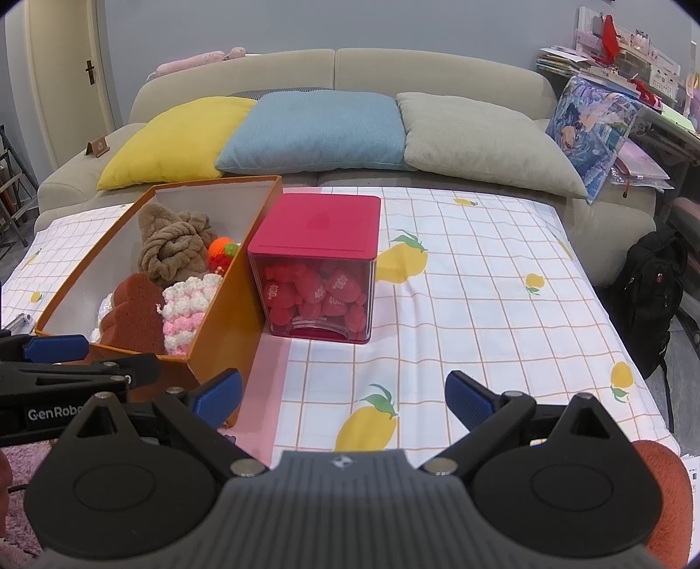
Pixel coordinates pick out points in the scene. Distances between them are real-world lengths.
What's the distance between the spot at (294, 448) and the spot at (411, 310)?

20.8 cm

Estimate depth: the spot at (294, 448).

27.0 cm

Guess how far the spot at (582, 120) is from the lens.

62.5 cm

